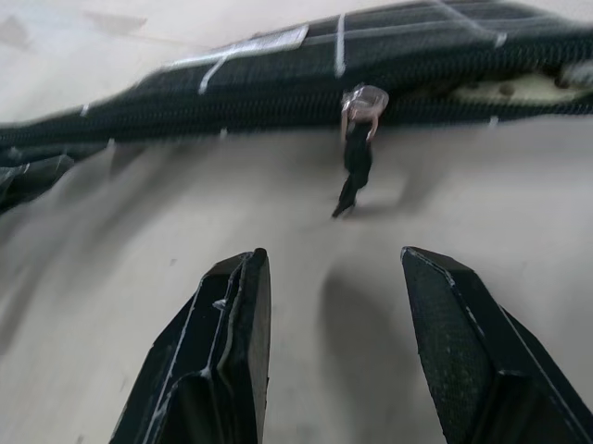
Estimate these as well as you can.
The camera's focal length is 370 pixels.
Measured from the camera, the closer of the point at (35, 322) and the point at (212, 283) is the point at (212, 283).
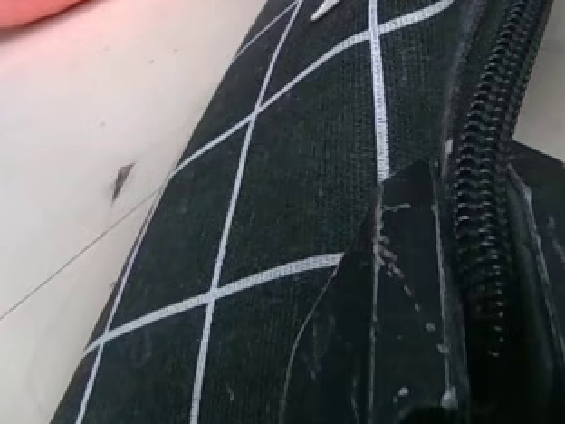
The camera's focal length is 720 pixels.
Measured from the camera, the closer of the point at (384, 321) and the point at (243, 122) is the point at (384, 321).
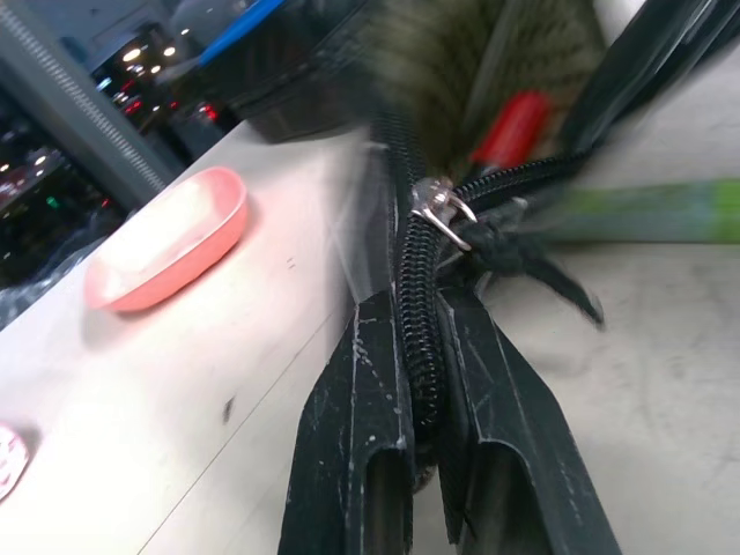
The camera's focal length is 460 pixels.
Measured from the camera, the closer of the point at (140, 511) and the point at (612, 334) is the point at (612, 334).
